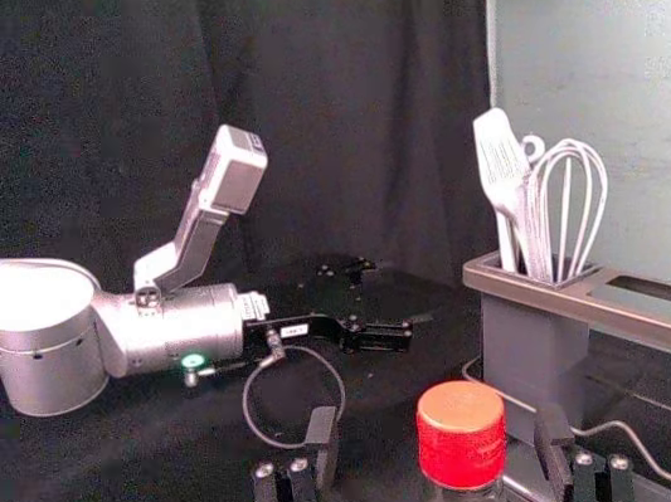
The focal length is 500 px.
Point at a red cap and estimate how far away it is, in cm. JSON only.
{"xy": [462, 435], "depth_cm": 15.4}
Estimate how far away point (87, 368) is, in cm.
32.5
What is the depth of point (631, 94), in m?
0.764
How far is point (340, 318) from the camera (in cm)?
38.6
